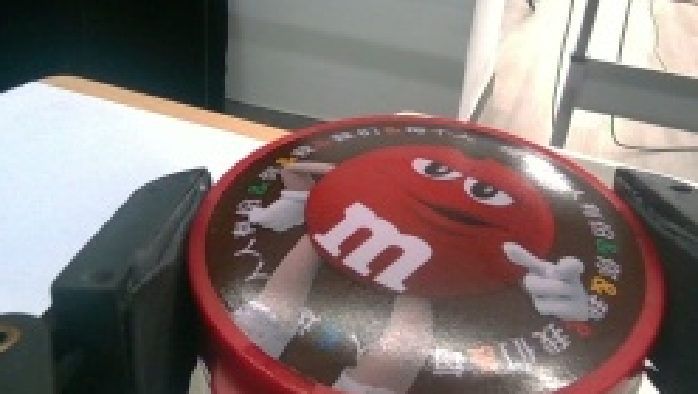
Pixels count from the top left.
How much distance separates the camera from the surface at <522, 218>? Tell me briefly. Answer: The distance from the camera to the surface at <522, 218> is 0.08 meters.
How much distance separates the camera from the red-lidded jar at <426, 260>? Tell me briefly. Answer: The distance from the camera to the red-lidded jar at <426, 260> is 0.07 meters.
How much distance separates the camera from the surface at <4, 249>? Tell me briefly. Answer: The distance from the camera to the surface at <4, 249> is 0.33 meters.
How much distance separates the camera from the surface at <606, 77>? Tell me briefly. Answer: The distance from the camera to the surface at <606, 77> is 1.57 meters.
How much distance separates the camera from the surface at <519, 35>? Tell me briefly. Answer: The distance from the camera to the surface at <519, 35> is 3.21 meters.
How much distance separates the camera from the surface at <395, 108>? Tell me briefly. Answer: The distance from the camera to the surface at <395, 108> is 1.81 meters.
